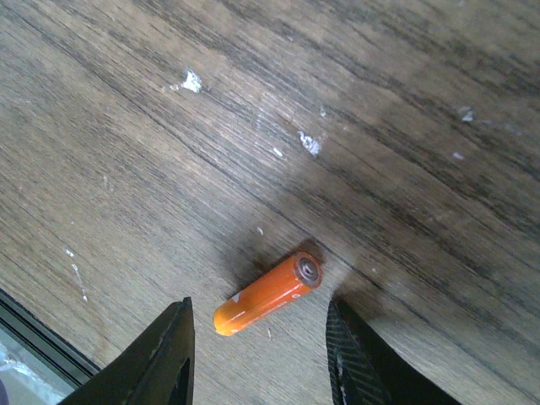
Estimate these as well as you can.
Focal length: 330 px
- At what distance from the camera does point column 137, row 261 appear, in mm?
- 126 mm
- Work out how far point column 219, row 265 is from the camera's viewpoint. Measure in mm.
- 107 mm
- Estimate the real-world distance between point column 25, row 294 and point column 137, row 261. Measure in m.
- 0.117 m
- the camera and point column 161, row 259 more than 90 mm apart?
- yes
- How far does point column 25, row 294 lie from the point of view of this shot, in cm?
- 19.2 cm
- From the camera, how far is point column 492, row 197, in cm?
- 6.4 cm
